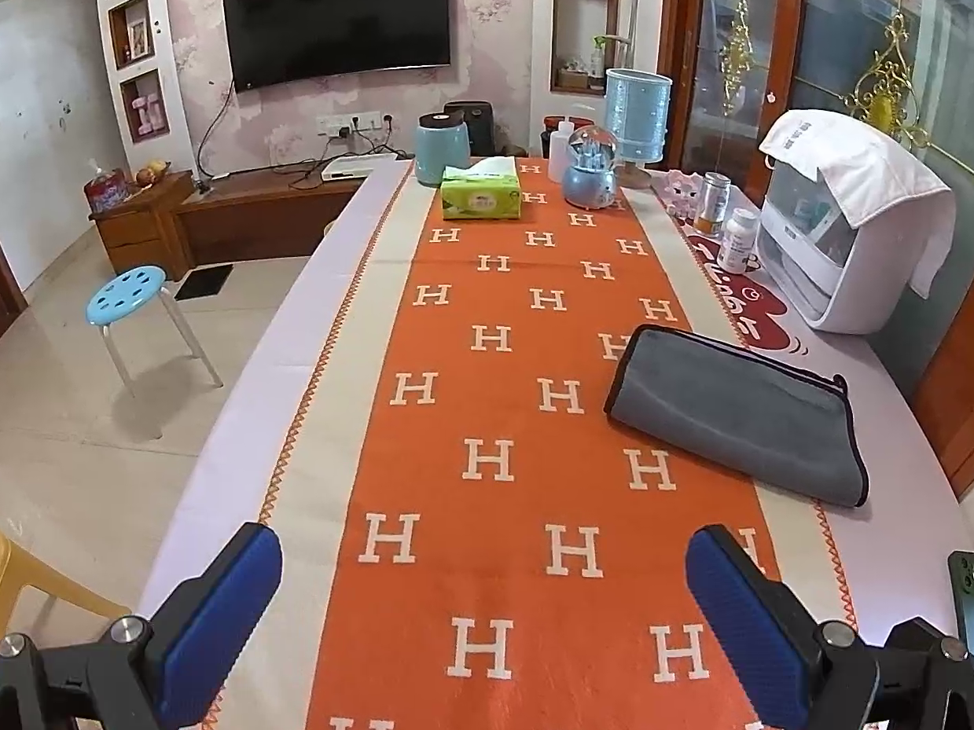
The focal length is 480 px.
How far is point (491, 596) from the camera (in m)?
0.343
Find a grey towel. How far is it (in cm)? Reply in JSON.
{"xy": [771, 420], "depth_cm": 45.3}
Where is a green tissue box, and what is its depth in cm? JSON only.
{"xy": [483, 190], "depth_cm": 75.3}
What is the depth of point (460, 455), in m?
0.440
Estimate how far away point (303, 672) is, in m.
0.293
